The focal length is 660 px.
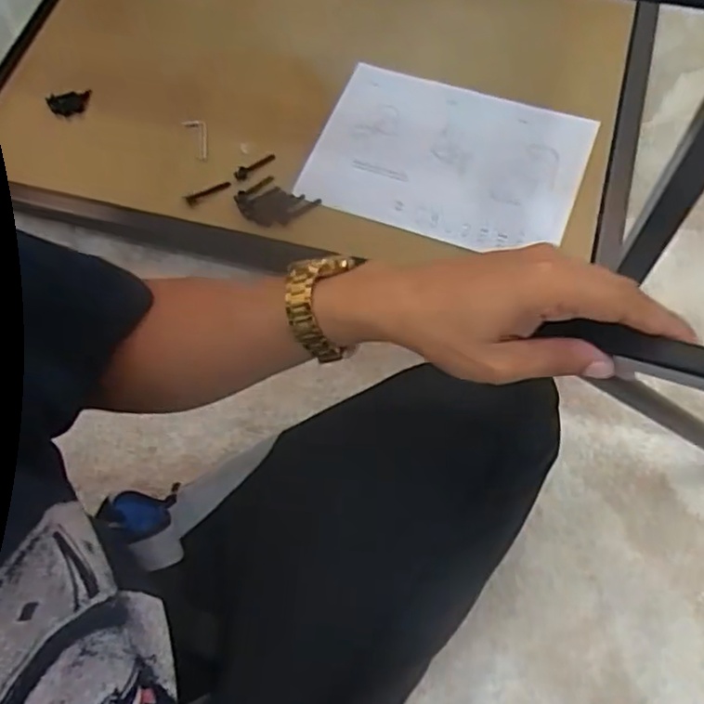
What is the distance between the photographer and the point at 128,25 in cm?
81.3

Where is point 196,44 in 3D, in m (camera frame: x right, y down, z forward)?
(-0.192, -0.380, 0.818)

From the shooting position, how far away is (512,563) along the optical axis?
64.3 cm

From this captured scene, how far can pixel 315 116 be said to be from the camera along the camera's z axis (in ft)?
2.78

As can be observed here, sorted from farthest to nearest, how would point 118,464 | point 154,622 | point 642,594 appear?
1. point 118,464
2. point 642,594
3. point 154,622

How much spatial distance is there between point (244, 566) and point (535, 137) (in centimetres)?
54.4

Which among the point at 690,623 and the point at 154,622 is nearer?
the point at 154,622

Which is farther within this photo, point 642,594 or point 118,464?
point 118,464

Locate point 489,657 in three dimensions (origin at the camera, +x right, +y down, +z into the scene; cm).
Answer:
(12.5, 27.7, 60.4)

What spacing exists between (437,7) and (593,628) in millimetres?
651

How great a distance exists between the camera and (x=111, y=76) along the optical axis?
827 mm

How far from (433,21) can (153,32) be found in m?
0.34

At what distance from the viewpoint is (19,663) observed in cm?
30.6

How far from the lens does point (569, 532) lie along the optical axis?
641 millimetres

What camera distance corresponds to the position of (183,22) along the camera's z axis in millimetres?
806

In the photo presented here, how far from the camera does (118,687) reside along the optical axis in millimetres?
361

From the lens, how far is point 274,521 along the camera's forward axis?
515mm

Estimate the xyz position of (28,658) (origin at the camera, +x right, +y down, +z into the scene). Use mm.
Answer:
(-151, 143, 310)

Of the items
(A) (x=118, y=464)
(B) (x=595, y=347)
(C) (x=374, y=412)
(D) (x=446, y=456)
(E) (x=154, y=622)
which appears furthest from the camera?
(A) (x=118, y=464)

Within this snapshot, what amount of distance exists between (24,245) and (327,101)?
0.55 metres

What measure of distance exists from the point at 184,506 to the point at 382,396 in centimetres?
18.8

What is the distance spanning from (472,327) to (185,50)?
0.66m

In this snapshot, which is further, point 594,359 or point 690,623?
point 690,623
